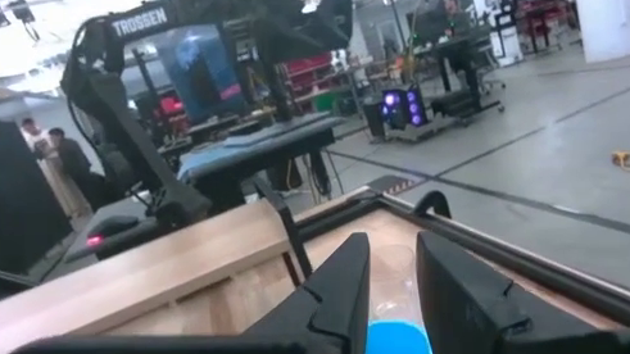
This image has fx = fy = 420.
Estimate the real-world distance between point (451, 180) and point (621, 28). Reply in plain English. -> Measured in 3D, the distance from point (451, 180) to point (621, 28) is 3.4m.
How far away from the viewer does point (551, 227) sit? Reply in plain English. -> Point (551, 227) appears at a camera distance of 2.1m.
Let me know the depth of point (53, 166). Reply in plain English. -> The depth of point (53, 166) is 4.4m.
Point (462, 261) vs point (621, 28), which is nearer the lens? Reply in plain English. -> When point (462, 261) and point (621, 28) are compared by distance to the camera, the closer is point (462, 261).
